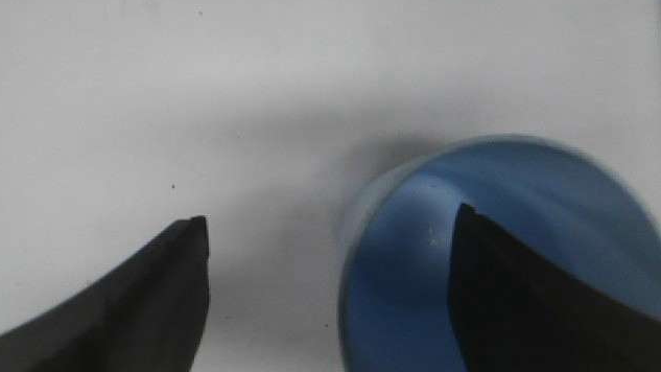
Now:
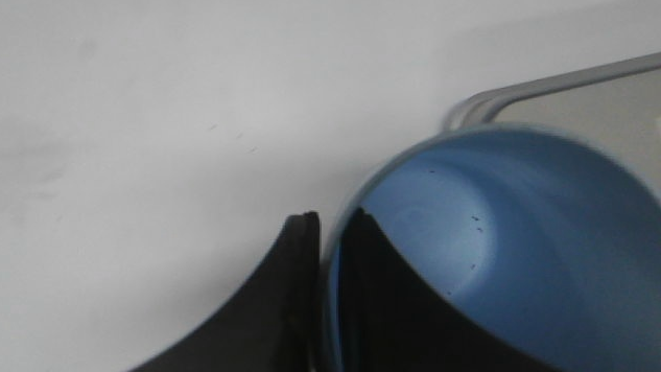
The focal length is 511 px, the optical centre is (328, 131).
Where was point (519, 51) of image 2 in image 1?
out of view
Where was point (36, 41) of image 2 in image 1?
out of view
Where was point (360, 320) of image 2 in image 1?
on the gripper
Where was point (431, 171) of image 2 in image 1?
moved
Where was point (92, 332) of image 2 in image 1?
[229, 155]
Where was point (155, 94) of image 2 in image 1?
out of view
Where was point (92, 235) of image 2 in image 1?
[240, 41]
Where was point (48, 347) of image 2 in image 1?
[177, 163]
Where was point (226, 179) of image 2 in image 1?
[403, 2]
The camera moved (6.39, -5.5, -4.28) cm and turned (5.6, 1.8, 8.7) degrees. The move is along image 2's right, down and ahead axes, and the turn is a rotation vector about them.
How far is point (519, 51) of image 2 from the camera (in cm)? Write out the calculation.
In image 1: out of view, so can't triangulate
Estimated depth ≈ 26.6 cm
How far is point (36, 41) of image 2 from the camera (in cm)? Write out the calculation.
In image 1: out of view, so can't triangulate
Estimated depth ≈ 24.0 cm
